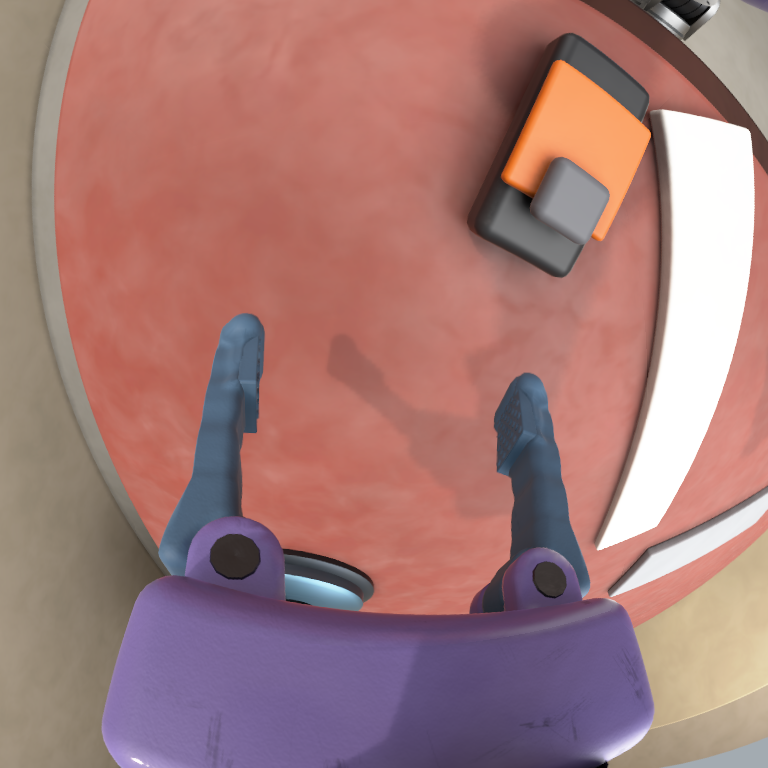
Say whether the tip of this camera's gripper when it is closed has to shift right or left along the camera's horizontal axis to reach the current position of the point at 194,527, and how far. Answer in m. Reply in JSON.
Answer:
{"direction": "left", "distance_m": 0.039}

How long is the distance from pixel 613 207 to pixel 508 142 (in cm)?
5.9

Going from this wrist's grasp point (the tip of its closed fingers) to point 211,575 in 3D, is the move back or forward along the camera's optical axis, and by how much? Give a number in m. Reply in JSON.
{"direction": "back", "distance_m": 0.090}

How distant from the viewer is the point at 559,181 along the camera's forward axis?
106mm

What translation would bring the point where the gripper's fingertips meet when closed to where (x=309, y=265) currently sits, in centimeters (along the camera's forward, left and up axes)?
(4.1, 4.4, 6.1)

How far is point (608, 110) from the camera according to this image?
91 mm

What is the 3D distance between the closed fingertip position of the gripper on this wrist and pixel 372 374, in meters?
0.083

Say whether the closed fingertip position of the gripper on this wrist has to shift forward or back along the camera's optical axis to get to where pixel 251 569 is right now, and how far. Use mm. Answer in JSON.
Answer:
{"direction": "back", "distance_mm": 87}

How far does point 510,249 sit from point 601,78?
108 millimetres

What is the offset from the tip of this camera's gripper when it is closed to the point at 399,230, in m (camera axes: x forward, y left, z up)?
(0.031, -0.006, 0.077)

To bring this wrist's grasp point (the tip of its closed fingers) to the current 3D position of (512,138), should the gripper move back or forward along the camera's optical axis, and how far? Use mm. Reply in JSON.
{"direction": "back", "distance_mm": 18}

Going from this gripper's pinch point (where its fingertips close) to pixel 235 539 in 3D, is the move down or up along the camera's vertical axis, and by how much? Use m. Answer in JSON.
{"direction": "down", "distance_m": 0.033}

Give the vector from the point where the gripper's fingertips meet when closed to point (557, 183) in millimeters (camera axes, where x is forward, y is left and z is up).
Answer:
(-29, -68, 76)

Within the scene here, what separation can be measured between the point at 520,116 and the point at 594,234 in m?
0.067

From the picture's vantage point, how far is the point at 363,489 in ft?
0.940

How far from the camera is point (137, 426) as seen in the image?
24.9 cm

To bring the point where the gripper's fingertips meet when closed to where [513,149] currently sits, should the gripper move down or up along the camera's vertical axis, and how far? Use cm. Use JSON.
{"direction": "up", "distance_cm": 9.6}

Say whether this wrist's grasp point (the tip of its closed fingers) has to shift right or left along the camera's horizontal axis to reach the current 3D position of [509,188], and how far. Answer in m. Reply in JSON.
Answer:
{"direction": "right", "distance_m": 0.055}

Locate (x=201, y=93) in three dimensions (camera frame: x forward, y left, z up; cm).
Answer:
(11.4, 9.9, 15.8)

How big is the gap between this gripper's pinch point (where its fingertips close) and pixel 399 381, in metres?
0.086
